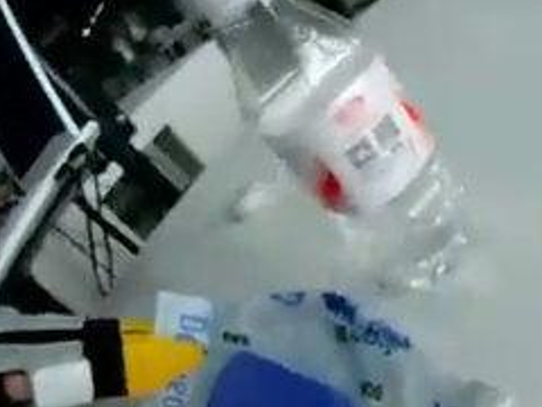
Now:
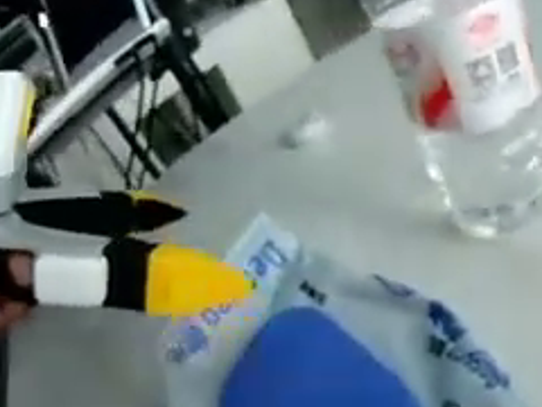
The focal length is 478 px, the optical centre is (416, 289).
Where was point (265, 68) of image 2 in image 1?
[211, 122]
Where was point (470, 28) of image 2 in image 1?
[339, 117]
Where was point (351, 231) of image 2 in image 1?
hidden
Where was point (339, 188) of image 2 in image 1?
[285, 258]
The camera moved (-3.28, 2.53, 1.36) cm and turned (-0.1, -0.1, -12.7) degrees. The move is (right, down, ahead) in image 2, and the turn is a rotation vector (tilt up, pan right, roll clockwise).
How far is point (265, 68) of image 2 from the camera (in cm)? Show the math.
Same point in image 1: (211, 122)
Lens distortion: too large to triangulate
Depth by eye ≈ 173.3 cm
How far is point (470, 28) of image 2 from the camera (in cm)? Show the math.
Same point in image 1: (339, 117)
Lens distortion: too large to triangulate
Depth by eye ≈ 15.3 cm
